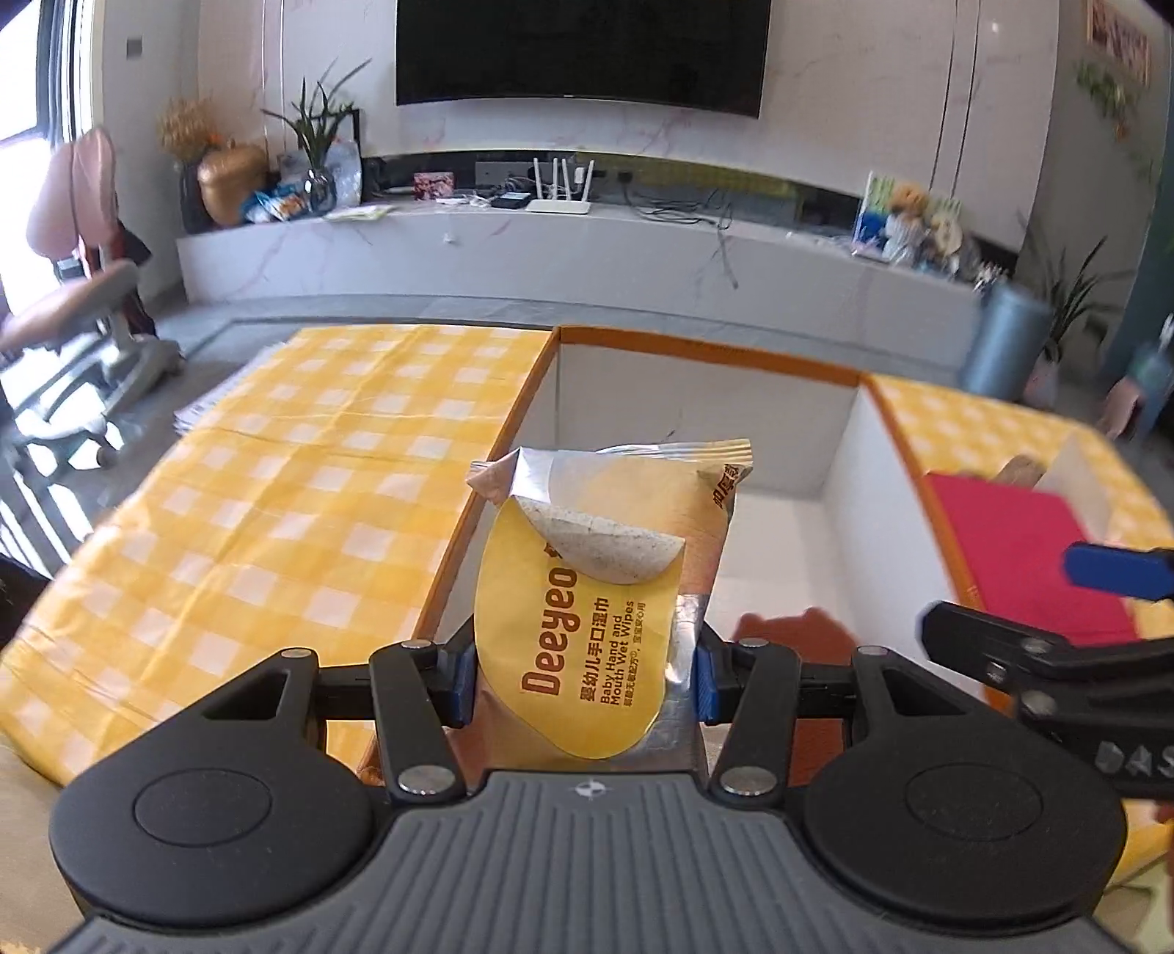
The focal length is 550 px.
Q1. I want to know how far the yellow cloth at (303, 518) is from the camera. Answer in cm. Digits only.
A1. 36.1

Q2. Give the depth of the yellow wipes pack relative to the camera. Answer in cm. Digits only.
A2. 11.8

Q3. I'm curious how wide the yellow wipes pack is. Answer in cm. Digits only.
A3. 4.3

